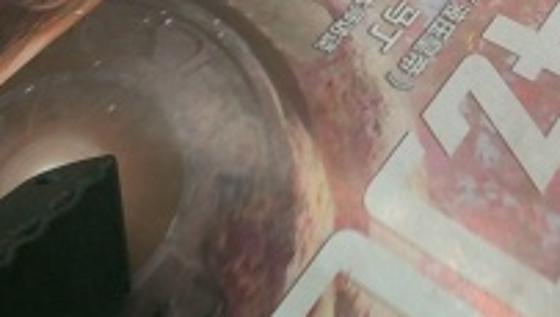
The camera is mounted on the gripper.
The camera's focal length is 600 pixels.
If I'm looking through this camera, how far away is pixel (293, 100)? In millimetres, please. Reply in plain English.
Answer:
The camera is 117 mm from pixel (293, 100).
depth from camera for pixel (100, 202)
In millimetres, please. Reply in plain English.
Answer:
About 84 mm from the camera.
What's the depth to pixel (177, 232)? In millimetres, please. Reply in plain English.
Answer:
About 108 mm.
Please determine how far apart pixel (75, 293) and pixel (100, 202) are. In millimetres, please. Reply in plain English.
Answer:
Around 12 mm.
Pixel (384, 150) is how far from the camera? In millimetres, please. Reply in plain English.
Answer:
Close to 109 mm.
If I'm looking through this camera, how far away is pixel (233, 172)? In millimetres, please. Reply in plain English.
Answer:
Around 112 mm.
Give me the range from the camera to pixel (75, 293). In millimetres, please. Reply in plain English.
Answer:
Depth: 78 mm.
Tell me how far into the scene pixel (20, 194) sits, measured from the camera. In millimetres, please. Reply in plain English.
Answer:
81 mm or so.
